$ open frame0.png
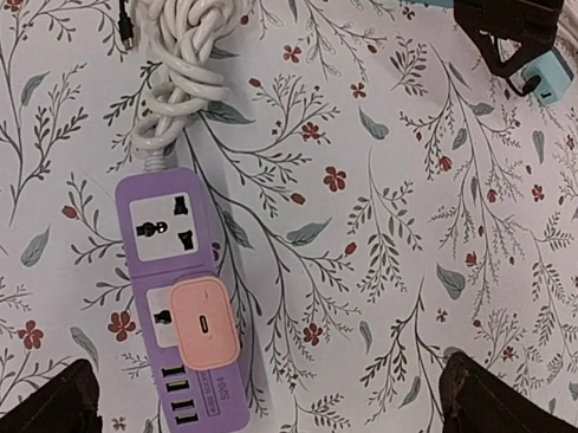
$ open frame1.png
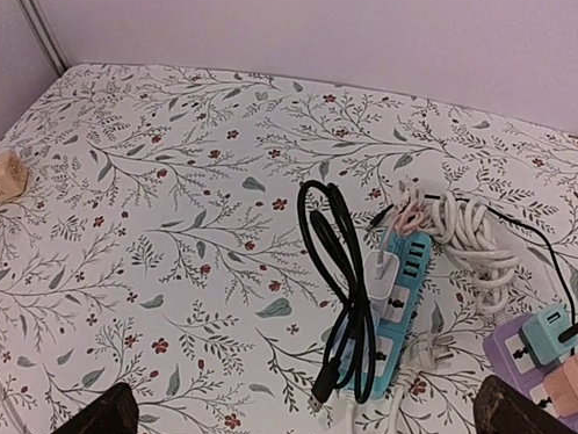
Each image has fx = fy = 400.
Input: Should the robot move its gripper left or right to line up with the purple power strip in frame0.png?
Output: left
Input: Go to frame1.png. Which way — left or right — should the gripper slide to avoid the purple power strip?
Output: left
